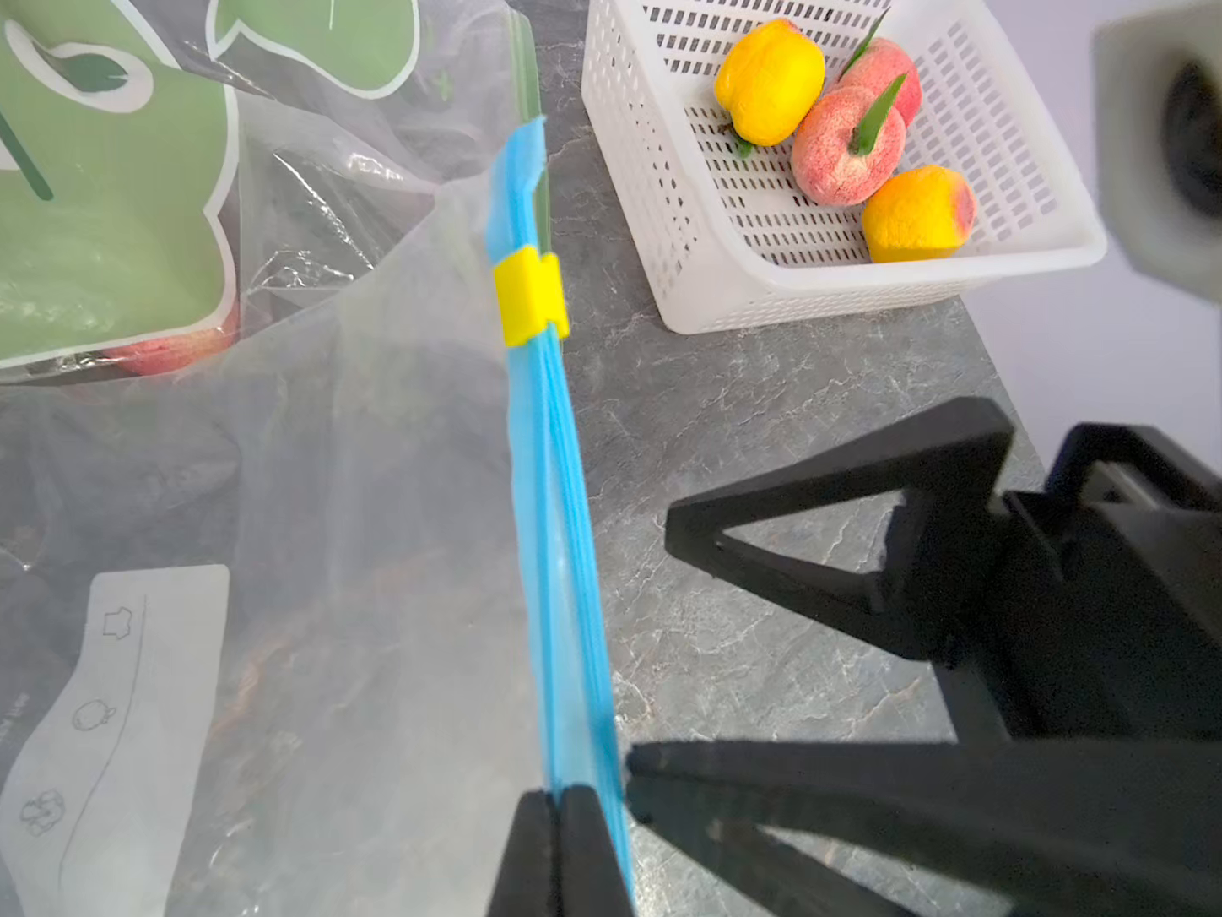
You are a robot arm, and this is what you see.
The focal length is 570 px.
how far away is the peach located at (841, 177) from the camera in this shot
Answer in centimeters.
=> 41.7 cm
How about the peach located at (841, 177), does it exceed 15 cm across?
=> no
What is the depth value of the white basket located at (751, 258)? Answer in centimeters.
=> 27.2 cm
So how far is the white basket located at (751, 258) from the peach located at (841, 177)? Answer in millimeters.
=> 220 mm
